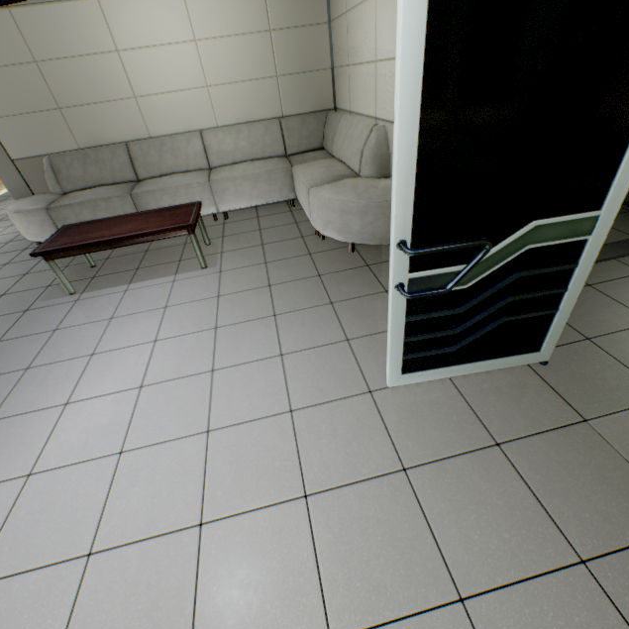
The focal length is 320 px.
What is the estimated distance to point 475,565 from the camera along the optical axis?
49.0 inches

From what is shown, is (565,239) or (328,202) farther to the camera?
(328,202)

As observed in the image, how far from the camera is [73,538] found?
58.9 inches

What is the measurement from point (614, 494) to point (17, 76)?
6914 millimetres

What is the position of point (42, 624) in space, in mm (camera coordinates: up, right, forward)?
(-1230, -1081, 1258)

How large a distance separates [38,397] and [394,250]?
8.63 feet

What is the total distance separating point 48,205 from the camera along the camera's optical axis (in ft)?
14.0

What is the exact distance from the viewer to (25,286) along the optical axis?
374cm

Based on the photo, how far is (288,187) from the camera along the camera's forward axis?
4640mm

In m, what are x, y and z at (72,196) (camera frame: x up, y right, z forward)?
(1.63, -3.34, 4.39)

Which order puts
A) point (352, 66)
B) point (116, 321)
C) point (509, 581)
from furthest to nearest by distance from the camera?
point (352, 66) > point (116, 321) > point (509, 581)

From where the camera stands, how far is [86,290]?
3478 millimetres

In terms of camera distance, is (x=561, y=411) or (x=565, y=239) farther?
(x=561, y=411)

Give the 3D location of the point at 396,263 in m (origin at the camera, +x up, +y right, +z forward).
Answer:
(0.23, 0.37, 1.44)

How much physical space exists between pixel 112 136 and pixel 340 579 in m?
5.80

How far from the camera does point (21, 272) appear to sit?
408cm

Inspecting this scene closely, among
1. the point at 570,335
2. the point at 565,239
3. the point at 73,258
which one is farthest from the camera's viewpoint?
the point at 73,258

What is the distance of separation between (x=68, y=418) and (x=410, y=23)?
8.85 feet

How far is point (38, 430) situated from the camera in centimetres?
203

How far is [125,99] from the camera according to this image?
4.40 meters

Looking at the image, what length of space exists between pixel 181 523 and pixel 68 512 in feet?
2.03

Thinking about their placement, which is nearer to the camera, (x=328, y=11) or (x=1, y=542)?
(x=1, y=542)

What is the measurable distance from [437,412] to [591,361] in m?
1.06
